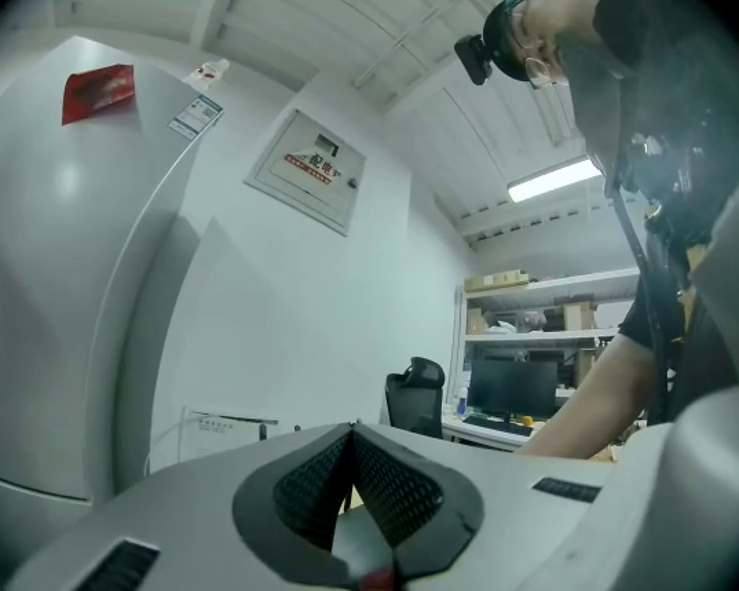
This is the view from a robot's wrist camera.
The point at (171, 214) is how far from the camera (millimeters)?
Roughly 469 millimeters from the viewpoint.

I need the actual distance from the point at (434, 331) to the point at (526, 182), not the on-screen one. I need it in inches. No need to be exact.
Somewhere around 53 inches.

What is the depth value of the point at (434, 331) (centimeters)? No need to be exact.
The depth is 165 centimeters.

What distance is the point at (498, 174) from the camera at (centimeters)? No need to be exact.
Around 170 centimeters.

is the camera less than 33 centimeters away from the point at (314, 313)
no

